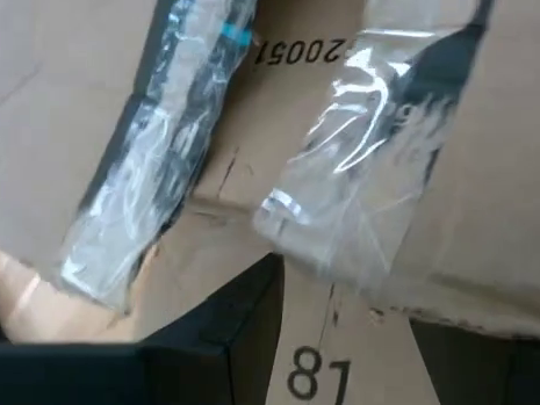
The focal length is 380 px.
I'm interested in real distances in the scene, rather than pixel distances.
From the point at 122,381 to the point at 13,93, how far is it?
14.9 centimetres

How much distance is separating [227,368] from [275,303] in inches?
1.31

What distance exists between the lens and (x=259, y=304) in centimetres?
7.4

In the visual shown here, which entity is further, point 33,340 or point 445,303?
point 33,340

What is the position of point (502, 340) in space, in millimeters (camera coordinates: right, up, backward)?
(38, -23, -58)

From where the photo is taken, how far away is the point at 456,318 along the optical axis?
2.74 inches

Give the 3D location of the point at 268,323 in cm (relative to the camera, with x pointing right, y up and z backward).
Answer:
(0.0, -2.7, -8.3)

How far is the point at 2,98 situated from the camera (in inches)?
5.91

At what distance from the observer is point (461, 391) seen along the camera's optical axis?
0.070 m

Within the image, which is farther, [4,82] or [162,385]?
[4,82]

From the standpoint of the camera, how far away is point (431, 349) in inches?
3.28

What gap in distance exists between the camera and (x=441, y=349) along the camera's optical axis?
0.078 m

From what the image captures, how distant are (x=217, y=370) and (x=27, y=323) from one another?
339mm

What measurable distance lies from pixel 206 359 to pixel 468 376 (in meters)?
0.051

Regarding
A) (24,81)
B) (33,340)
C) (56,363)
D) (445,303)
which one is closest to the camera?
(56,363)

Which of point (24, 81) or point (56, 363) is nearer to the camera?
point (56, 363)

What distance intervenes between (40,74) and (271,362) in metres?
0.131

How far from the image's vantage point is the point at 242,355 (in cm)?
6.4

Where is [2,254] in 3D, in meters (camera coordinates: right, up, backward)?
(-0.233, -0.046, -0.356)

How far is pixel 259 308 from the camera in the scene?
74 millimetres

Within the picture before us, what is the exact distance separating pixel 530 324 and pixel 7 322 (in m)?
0.393

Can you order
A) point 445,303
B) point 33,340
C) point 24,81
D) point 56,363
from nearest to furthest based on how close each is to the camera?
point 56,363 → point 445,303 → point 24,81 → point 33,340

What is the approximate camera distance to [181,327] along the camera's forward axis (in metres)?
0.064
